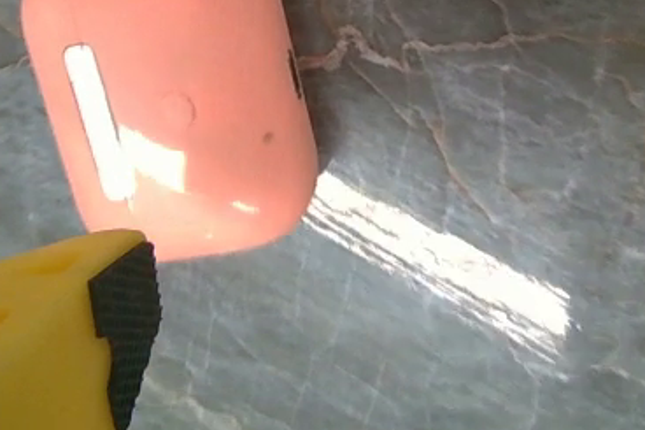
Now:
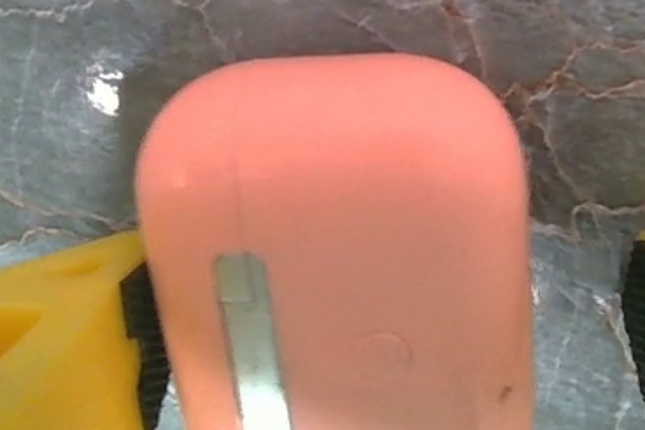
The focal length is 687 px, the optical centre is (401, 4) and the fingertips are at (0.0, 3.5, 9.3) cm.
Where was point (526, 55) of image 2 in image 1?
out of view
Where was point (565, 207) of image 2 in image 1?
[397, 44]
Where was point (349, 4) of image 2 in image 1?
out of view
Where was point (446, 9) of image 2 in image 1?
out of view
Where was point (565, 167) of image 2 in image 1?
[396, 12]
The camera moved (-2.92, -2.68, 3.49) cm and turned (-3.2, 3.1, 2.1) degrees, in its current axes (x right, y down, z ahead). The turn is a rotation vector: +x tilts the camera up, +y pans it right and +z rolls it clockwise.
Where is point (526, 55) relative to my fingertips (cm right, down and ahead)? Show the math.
Same point in image 1: out of view, so can't triangulate
Estimated depth ≈ 8.6 cm
Right of the camera = (x - centre x) * depth / focal length = (526 - 401) * 8.6 / 687 = 1.6 cm
Down from the camera = (y - centre y) * depth / focal length = (55 - 4) * 8.6 / 687 = 0.6 cm
From the fingertips = (right, down, depth) - fingertips = (1.6, 0.6, 8.6) - (0.0, 3.5, 9.3) = (1.6, -2.9, -0.7) cm
Between the fingers? no
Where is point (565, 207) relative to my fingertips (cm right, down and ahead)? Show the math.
Same point in image 1: (397, 44)
Lens distortion: small
Corrected for the turn = (397, 44) rotated by (3.2, -3.1, -2.1) degrees = (361, 6)
Disparity in x = 361 - 565 = -204 px
Pixels from centre = 361 - 401 = -40 px
Depth = (focal length * move right - pixels from centre * move ahead) / disparity = (687 * (-2.92) - (-40) * 3.49) / (-204) = (-2006.04 - (-139.6)) / (-204) = -1866.44 / (-204) = 9.1 cm
Right of the camera = (x - centre x) * depth / focal length = (565 - 401) * 9.1 / 687 = 2.2 cm
Down from the camera = (y - centre y) * depth / focal length = (207 - 4) * 9.1 / 687 = 2.7 cm
From the fingertips = (right, down, depth) - fingertips = (2.2, 2.7, 9.1) - (0.0, 3.5, 9.3) = (2.2, -0.8, -0.2) cm
Between the fingers? maybe
